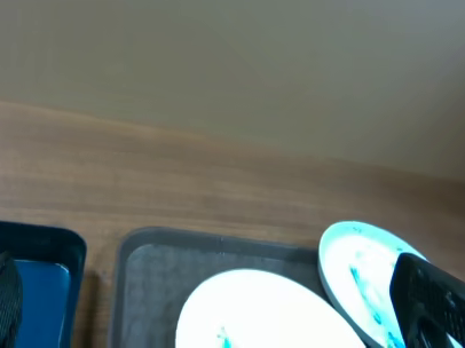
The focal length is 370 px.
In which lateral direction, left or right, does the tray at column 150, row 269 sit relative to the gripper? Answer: left
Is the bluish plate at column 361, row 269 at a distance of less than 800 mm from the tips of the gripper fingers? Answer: Yes.
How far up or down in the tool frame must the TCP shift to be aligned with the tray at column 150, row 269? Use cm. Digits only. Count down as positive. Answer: 20.8
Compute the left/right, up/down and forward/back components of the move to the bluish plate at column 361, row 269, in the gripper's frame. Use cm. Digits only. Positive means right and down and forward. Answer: 18.8, 26.6, 26.8
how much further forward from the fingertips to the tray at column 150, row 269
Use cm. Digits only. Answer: 21.0
